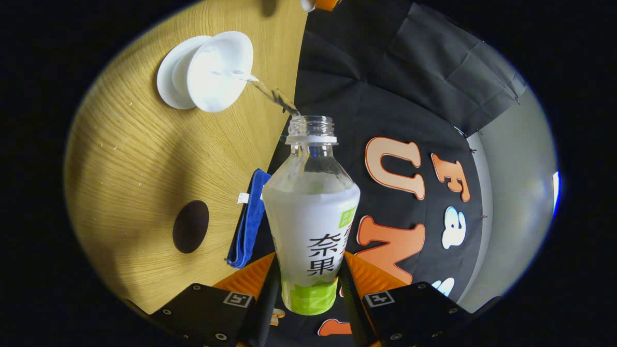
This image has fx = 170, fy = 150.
The camera sees the point at x=237, y=277 at a depth of 84 millimetres.
A straight line from the point at x=403, y=257 to the point at x=343, y=60 would be 915 millimetres long.
Between the point at x=415, y=272 and the point at x=384, y=155, the distance is 536 millimetres.
The camera is separated from the point at x=415, y=272 by 411 millimetres.
Looking at the point at x=384, y=155 and the point at x=403, y=257, the camera sits closer to the point at x=403, y=257.
For the point at x=343, y=60 versus the point at x=300, y=264, the deeper object is the point at x=343, y=60.
From the viewpoint of this photo, the point at x=353, y=140 is 609 millimetres away.
Straight-line distance, the point at x=300, y=264 to the point at x=237, y=277: 47 millimetres.
